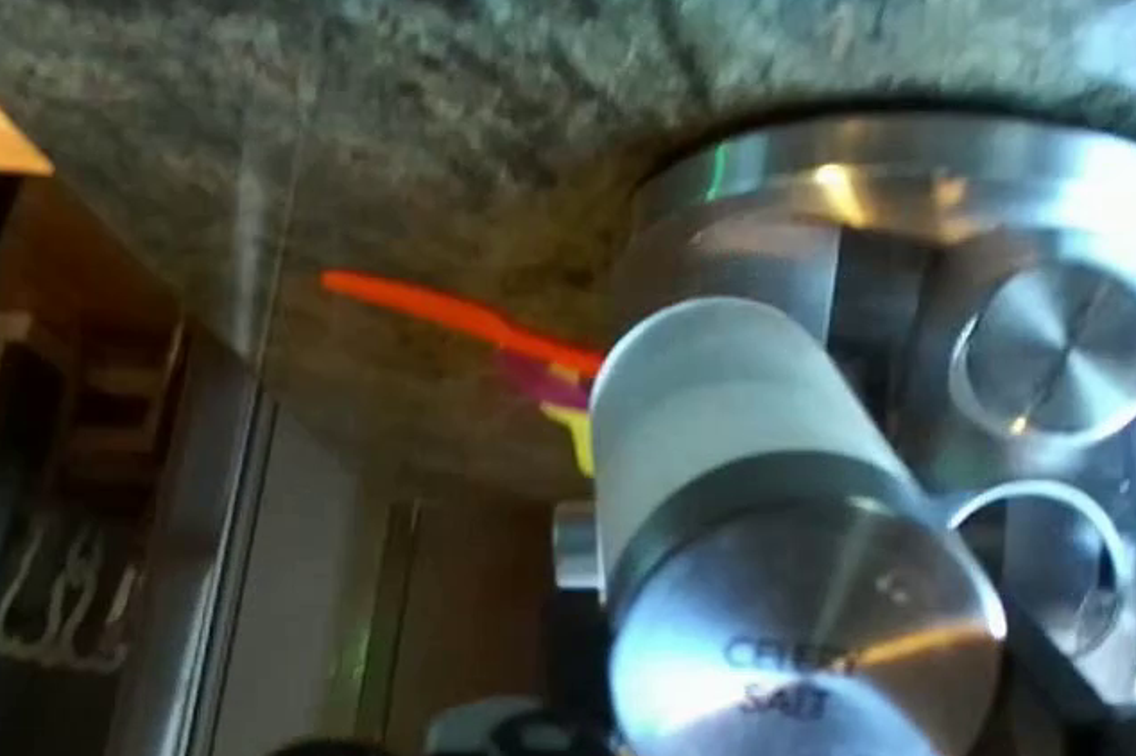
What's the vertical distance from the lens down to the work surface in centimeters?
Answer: 19.9
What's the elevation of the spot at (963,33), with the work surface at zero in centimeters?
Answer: 0.0
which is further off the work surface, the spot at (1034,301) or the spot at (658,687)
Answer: spot at (658,687)
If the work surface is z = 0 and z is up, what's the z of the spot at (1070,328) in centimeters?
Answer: 6.3
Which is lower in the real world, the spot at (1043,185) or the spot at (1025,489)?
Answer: spot at (1043,185)
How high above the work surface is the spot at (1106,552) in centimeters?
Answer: 11.0
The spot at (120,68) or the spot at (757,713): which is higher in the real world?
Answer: spot at (757,713)
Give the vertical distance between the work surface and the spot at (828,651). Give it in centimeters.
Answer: 17.6
